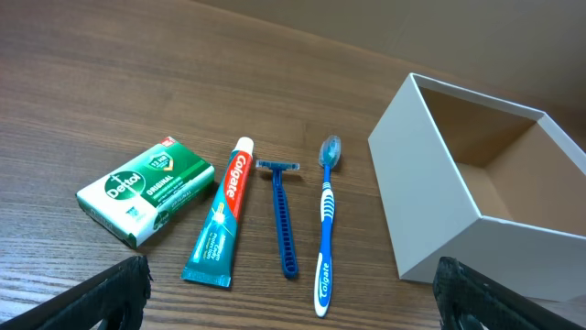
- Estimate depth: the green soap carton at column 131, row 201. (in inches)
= 8.4
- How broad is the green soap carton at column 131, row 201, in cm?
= 5.3
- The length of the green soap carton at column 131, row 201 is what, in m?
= 0.086
